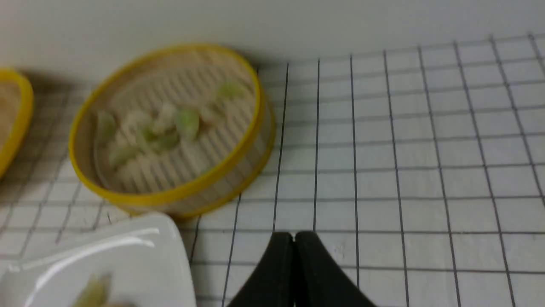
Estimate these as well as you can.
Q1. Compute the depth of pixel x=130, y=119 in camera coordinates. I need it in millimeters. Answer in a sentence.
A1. Relative to the camera, pixel x=130, y=119 sits at a depth of 569 millimeters.

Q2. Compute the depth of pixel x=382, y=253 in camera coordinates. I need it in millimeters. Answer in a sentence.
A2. Relative to the camera, pixel x=382, y=253 sits at a depth of 428 millimeters.

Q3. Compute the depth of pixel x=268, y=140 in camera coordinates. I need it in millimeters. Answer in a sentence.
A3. Relative to the camera, pixel x=268, y=140 sits at a depth of 509 millimeters.

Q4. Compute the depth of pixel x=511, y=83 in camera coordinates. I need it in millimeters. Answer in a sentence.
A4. Relative to the camera, pixel x=511, y=83 sits at a depth of 525 millimeters.

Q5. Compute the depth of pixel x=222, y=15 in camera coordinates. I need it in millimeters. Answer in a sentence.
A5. Relative to the camera, pixel x=222, y=15 sits at a depth of 538 millimeters.

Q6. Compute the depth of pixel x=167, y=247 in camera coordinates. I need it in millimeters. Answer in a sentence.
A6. Relative to the camera, pixel x=167, y=247 sits at a depth of 457 millimeters.

